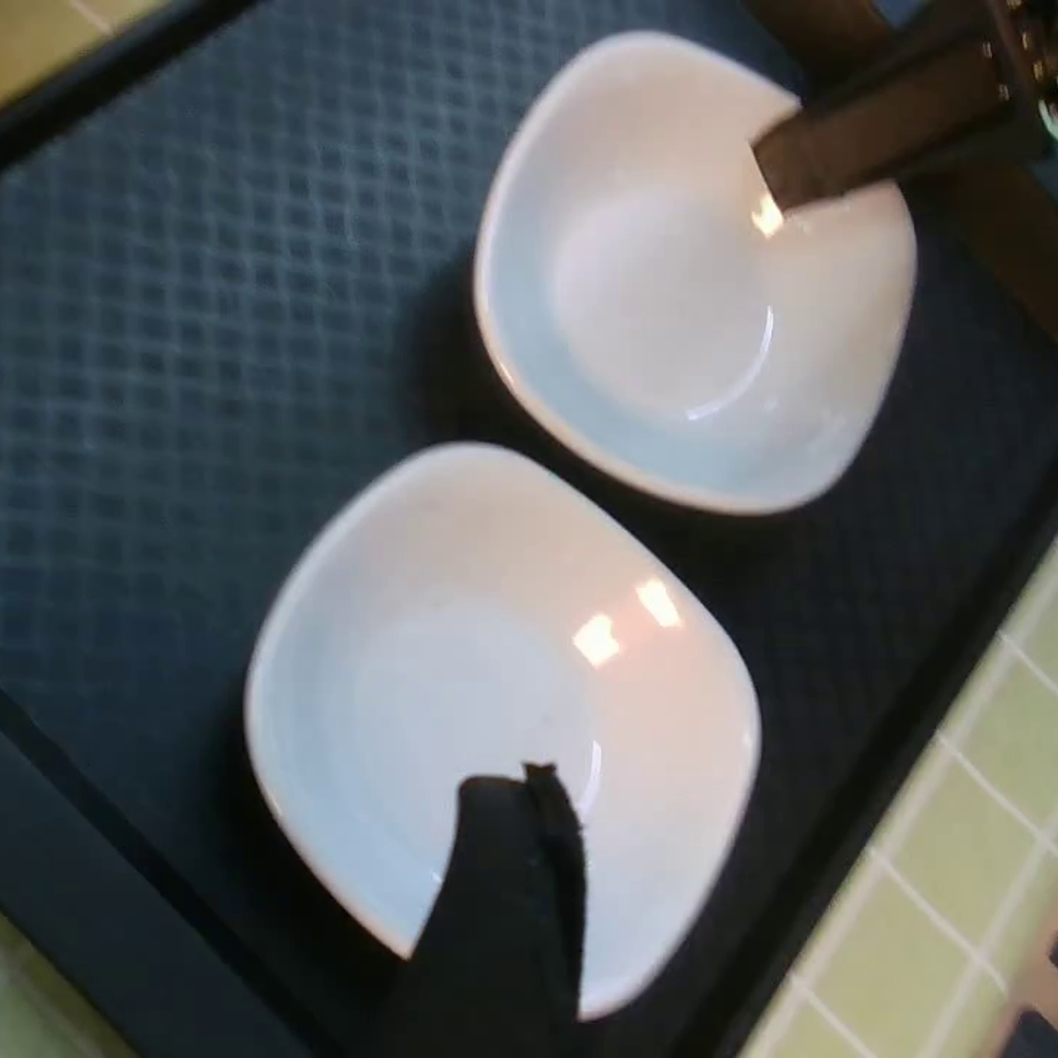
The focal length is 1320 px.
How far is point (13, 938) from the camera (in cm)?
30.0
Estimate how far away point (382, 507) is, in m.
0.330
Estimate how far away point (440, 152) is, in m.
0.413
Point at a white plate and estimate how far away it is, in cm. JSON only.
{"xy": [487, 641], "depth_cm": 35.6}
